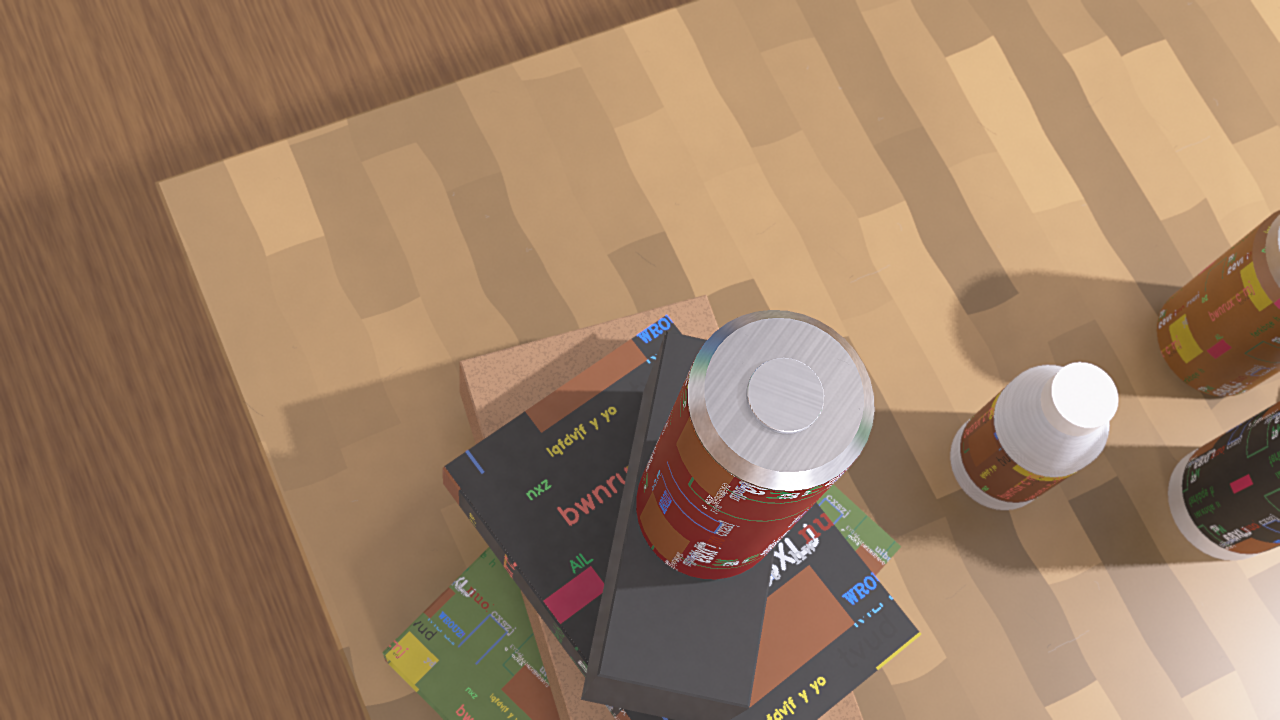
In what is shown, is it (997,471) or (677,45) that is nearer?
(997,471)

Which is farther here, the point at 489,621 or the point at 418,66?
the point at 418,66

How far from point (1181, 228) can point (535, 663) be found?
42.8 cm

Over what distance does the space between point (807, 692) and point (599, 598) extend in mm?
92

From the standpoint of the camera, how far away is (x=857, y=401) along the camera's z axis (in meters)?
0.397

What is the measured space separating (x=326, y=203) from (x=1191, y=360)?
0.449 m

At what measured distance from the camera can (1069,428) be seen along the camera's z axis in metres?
0.627

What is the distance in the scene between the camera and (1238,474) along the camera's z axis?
0.665 m

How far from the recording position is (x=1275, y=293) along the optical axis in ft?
2.153

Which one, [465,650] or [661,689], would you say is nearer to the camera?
[661,689]

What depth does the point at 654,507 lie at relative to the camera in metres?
0.476

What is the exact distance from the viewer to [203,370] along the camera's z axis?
4.819ft

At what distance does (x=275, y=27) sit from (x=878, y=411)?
1105 millimetres

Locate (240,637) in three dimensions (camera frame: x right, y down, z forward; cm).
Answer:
(-38.6, 26.8, 138.4)

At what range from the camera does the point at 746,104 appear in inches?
30.73

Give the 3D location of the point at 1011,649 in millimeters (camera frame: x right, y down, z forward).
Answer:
(180, 140, 695)

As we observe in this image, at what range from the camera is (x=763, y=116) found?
0.779 meters
